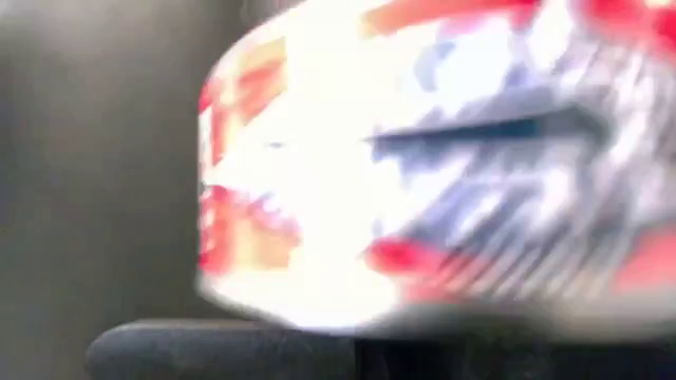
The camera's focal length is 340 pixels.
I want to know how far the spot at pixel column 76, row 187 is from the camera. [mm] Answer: About 99 millimetres.
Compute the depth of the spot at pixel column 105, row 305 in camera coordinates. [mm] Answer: About 89 millimetres.
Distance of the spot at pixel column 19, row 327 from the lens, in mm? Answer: About 85 millimetres.
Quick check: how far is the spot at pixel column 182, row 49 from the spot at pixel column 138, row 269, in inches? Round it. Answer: About 3 inches.
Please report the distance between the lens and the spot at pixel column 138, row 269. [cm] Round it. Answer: About 9 centimetres.
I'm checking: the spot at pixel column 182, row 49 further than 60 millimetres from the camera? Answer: Yes.
